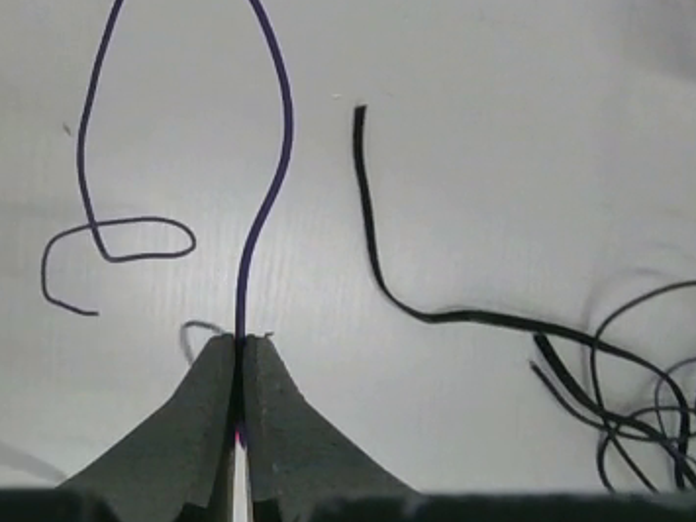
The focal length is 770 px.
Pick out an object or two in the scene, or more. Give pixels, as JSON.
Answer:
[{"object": "thin dark purple cable", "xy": [287, 99]}]

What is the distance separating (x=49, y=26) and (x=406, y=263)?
0.214 metres

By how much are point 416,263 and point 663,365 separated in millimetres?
170

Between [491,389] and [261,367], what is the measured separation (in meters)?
0.330

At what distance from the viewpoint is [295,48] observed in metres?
0.385

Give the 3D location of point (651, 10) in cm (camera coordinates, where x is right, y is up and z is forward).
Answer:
(17.0, 14.1, 45.6)

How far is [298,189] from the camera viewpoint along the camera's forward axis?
1.280ft

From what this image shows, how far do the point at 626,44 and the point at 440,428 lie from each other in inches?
9.39

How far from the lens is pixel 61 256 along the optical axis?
13.83 inches

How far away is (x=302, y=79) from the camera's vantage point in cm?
38.8

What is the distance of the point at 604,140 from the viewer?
1.481ft

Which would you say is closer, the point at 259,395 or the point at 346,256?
the point at 259,395

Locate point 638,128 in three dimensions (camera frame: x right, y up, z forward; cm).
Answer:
(16.3, 7.5, 45.9)

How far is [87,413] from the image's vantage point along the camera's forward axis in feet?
1.181

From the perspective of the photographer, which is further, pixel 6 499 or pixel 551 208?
pixel 551 208

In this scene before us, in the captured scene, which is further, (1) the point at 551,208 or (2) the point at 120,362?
(1) the point at 551,208

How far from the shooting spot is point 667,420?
47.8 centimetres

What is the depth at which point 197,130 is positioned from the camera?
1.215 ft
